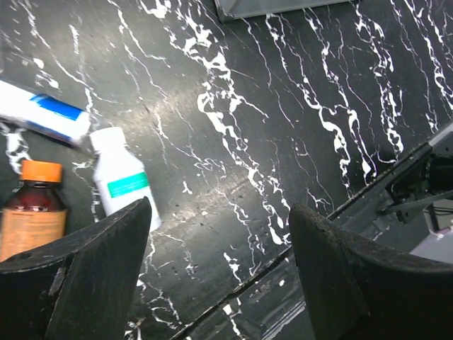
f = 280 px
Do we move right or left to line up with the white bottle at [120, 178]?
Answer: left
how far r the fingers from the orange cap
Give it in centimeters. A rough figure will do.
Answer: roughly 16 centimetres
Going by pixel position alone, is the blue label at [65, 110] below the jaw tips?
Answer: no
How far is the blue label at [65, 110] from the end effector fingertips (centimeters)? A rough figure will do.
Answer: roughly 18 centimetres
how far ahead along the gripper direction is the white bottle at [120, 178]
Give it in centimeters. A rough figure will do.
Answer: roughly 7 centimetres
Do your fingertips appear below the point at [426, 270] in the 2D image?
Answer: no
